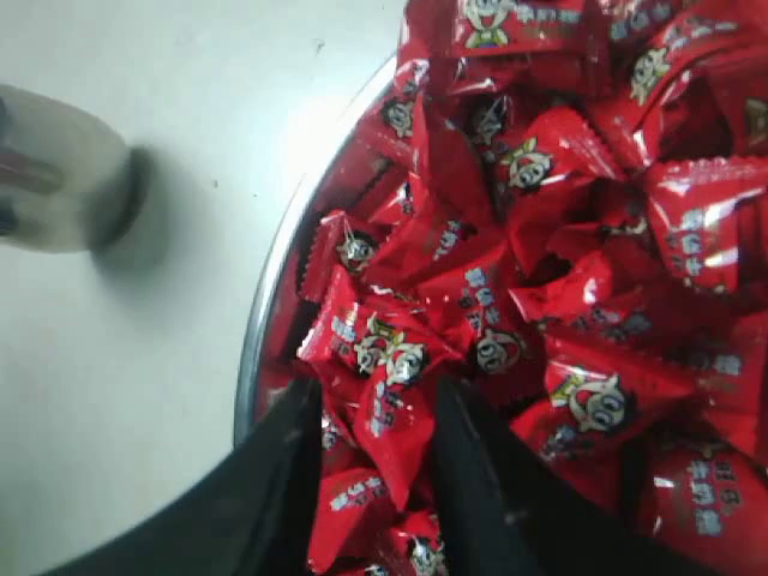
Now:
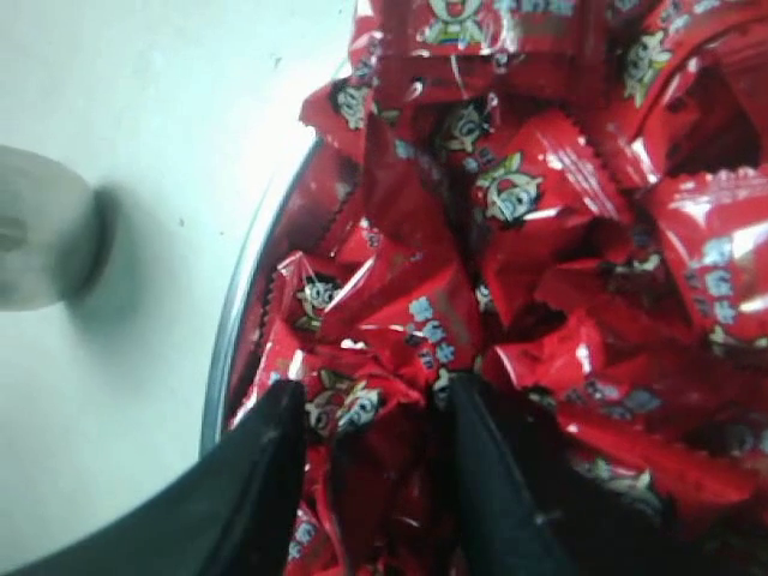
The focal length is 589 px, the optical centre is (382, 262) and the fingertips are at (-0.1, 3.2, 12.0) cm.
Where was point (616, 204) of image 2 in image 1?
[613, 168]
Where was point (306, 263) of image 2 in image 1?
[346, 221]
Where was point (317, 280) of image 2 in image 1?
[354, 236]
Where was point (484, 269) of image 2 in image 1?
[507, 228]
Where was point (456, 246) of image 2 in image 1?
[487, 207]
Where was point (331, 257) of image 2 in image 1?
[367, 219]
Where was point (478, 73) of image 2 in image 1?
[506, 70]
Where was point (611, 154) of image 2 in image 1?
[615, 141]
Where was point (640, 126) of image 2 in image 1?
[641, 121]
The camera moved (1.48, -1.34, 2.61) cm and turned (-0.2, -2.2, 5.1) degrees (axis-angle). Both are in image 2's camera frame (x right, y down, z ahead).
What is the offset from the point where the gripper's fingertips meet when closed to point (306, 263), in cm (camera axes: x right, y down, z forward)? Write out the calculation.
Match in image 1: (346, 221)
Lens distortion: small
Corrected for the turn = (346, 221) rotated by (0.2, 2.2, -5.1) degrees = (365, 221)
Shift in x = 365 − 306 = 59 px
Pixels from centre = 365 − 382 = -17 px
Depth = (focal length × move right − pixels from centre × move ahead) / shift = (589 × 1.48 − (-17) × 2.61) / 59 = (871.72 − (-44.37)) / 59 = 916.09 / 59 = 15.5 cm
Right of the camera = (x − centre x) × depth / focal length = (306 − 382) × 15.5 / 589 = -2.0 cm
Down from the camera = (y − centre y) × depth / focal length = (263 − 262) × 15.5 / 589 = 0.0 cm
From the fingertips = (right, down, depth) − fingertips = (-2.0, 0.0, 15.5) − (-0.1, 3.2, 12.0) = (-1.9, -3.2, 3.5) cm
Between the fingers? no
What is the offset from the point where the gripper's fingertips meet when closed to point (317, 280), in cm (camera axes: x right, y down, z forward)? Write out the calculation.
Match in image 1: (354, 236)
Lens distortion: small
Corrected for the turn = (354, 236) rotated by (0.2, 2.2, -5.1) degrees = (374, 236)
Shift in x = 374 − 317 = 57 px
Pixels from centre = 374 − 382 = -8 px
Depth = (focal length × move right − pixels from centre × move ahead) / shift = (589 × 1.48 − (-8) × 2.61) / 57 = (871.72 − (-20.88)) / 57 = 892.6 / 57 = 15.7 cm
Right of the camera = (x − centre x) × depth / focal length = (317 − 382) × 15.7 / 589 = -1.7 cm
Down from the camera = (y − centre y) × depth / focal length = (280 − 262) × 15.7 / 589 = 0.5 cm
From the fingertips = (right, down, depth) − fingertips = (-1.7, 0.5, 15.7) − (-0.1, 3.2, 12.0) = (-1.6, -2.7, 3.7) cm
Between the fingers? no
